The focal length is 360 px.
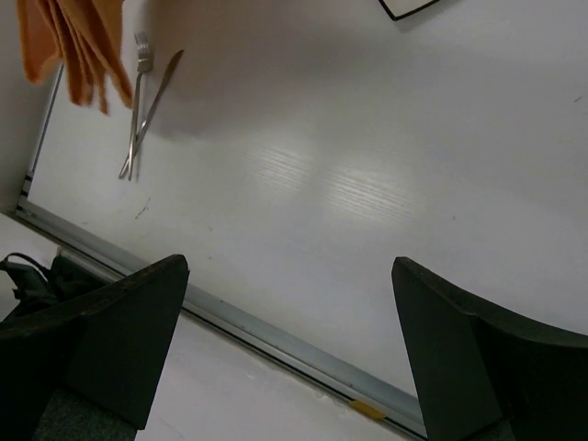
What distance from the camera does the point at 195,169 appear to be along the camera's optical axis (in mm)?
508

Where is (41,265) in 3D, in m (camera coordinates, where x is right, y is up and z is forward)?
(-0.439, -0.081, 0.600)

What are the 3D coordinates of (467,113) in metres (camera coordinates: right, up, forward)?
(0.174, 0.110, 0.379)

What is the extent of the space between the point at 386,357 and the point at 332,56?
0.357 meters

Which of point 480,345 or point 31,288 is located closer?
point 480,345

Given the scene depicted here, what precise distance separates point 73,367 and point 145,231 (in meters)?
0.493

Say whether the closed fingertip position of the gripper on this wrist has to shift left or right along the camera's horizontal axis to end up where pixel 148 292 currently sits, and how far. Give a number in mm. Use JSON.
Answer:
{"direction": "left", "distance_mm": 43}

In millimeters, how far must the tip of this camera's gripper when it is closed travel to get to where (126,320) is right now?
66

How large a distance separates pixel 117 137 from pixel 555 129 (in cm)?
58.6

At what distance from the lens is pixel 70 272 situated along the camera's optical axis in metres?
0.574

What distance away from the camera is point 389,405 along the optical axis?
15.57 inches

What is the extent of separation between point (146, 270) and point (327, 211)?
0.320 meters

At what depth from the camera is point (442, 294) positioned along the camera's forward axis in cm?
10.0

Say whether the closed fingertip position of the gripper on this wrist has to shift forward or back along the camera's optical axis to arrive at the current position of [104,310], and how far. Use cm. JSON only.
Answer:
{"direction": "back", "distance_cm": 6.0}

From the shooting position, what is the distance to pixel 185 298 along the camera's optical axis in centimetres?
50.3

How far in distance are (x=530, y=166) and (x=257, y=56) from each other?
350mm

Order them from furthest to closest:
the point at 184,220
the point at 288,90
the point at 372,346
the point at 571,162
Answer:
the point at 184,220 → the point at 288,90 → the point at 372,346 → the point at 571,162

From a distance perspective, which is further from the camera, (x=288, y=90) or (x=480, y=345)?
(x=288, y=90)

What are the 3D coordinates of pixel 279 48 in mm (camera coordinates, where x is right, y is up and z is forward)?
(-29, 218, 462)

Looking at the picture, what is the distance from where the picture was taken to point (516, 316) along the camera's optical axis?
8.4cm

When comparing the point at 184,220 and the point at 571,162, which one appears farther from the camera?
the point at 184,220

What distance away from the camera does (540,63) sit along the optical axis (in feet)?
1.167

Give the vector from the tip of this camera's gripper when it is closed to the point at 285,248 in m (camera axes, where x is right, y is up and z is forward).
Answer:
(-0.015, -0.019, 0.300)

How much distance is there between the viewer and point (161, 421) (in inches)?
19.63

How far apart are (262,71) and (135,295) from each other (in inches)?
16.71

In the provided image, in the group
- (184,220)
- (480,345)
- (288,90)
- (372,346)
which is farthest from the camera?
(184,220)

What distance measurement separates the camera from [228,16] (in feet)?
1.644
